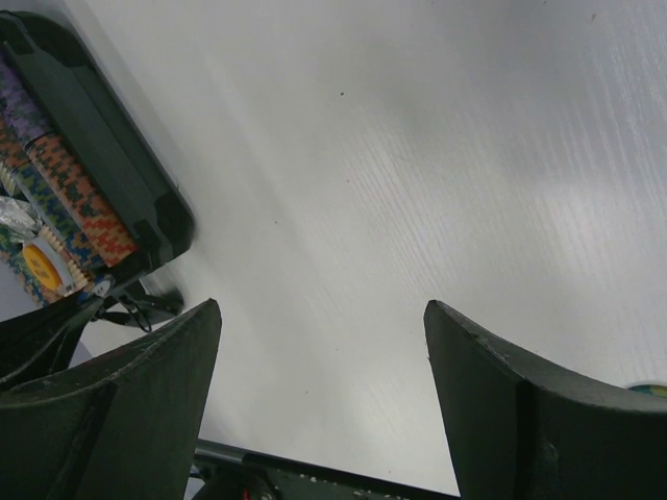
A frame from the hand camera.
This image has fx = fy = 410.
whats closer to the camera point (304,341) or point (137,32) Of point (304,341) and point (137,32), the one in front from the camera's view is point (137,32).
What's the camera's distance to point (514,192), in m? Point (514,192) appears at a camera distance of 0.193 metres.
Which is closer to the camera if you compare point (568,250) and point (28,318)? Of point (568,250) and point (28,318), the lower depth value goes to point (568,250).
Between point (387,94) and point (240,452), which is at greater depth? For point (387,94) versus point (240,452), the deeper object is point (240,452).
